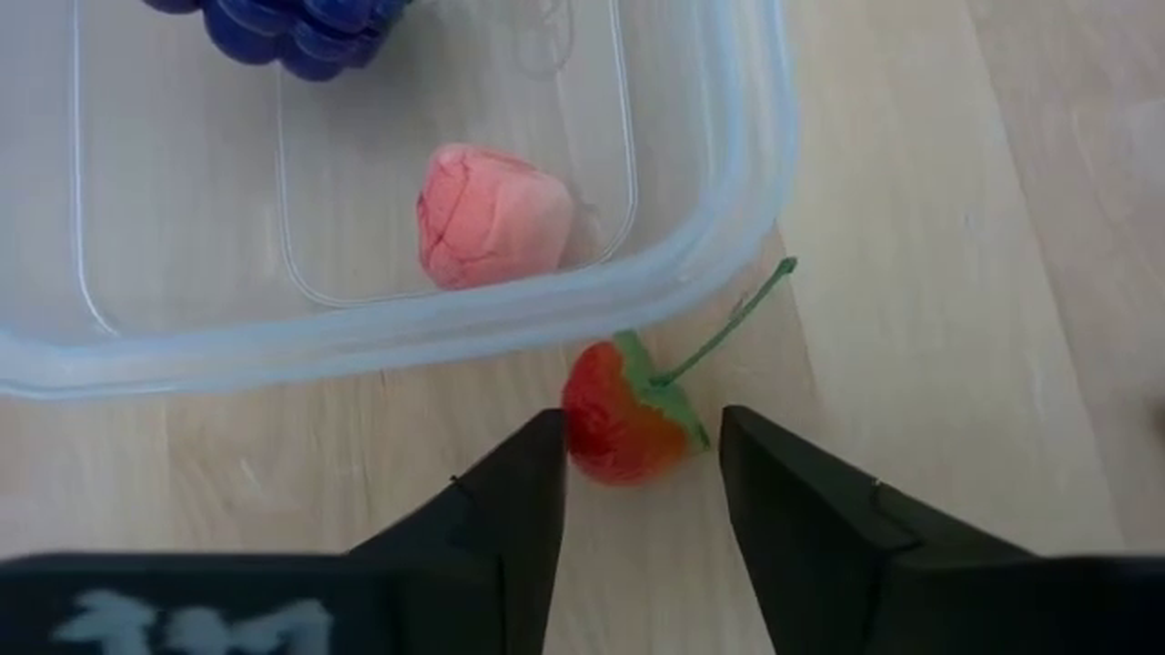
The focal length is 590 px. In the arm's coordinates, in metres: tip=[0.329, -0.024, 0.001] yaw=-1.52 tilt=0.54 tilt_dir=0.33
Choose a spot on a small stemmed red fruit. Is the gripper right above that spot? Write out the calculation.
Small stemmed red fruit: at (632, 421)
Spot straight below the gripper: (641, 430)
Error right in the image: about -0.002 m
Error up in the image: about 0.002 m
Image right, in the arm's axes = (cos(yaw), sin(yaw)) = (cos(-1.52), sin(-1.52)) = (0.051, -0.999)
Image up, in the arm's axes = (-sin(yaw), cos(yaw)) = (0.999, 0.051)
Move = error right * image right + error up * image up = -0.002 * (0.051, -0.999) + 0.002 * (0.999, 0.051) = (0.002, 0.002) m
Goal = tip + move = (0.329, -0.024) + (0.002, 0.002) = (0.331, -0.022) m
Distance to move = sqrt(0.002^2 + 0.002^2) = 0.003 m
Lined up (within 0.02 m)? 0.003 < 0.02, so yes
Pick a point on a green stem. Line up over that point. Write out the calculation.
Green stem: at (787, 266)
Spot straight below the gripper: (641, 430)
Error right in the image: about 0.028 m
Error up in the image: about 0.032 m
Image right, in the arm's axes = (cos(yaw), sin(yaw)) = (cos(-1.52), sin(-1.52)) = (0.051, -0.999)
Image up, in the arm's axes = (-sin(yaw), cos(yaw)) = (0.999, 0.051)
Move = error right * image right + error up * image up = 0.028 * (0.051, -0.999) + 0.032 * (0.999, 0.051) = (0.033, -0.026) m
Goal = tip + move = (0.329, -0.024) + (0.033, -0.026) = (0.362, -0.050) m
Distance to move = sqrt(0.033^2 + (-0.026)^2) = 0.042 m
Lined up to begin with (within 0.02 m)? 0.042 >= 0.02, so no
